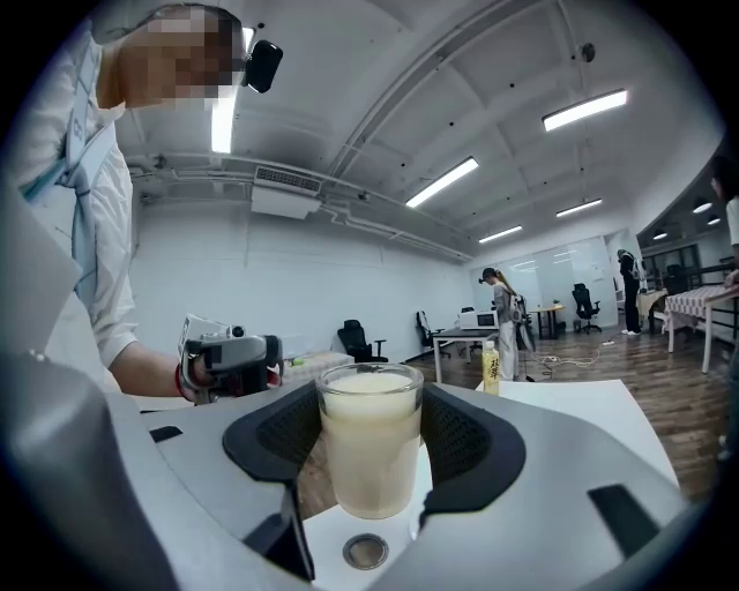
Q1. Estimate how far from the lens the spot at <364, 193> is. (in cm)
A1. 213.0 cm

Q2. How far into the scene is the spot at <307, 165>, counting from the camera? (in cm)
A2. 201.6 cm

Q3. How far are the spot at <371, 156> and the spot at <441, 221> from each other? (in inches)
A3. 74.6 in

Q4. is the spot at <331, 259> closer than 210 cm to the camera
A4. No

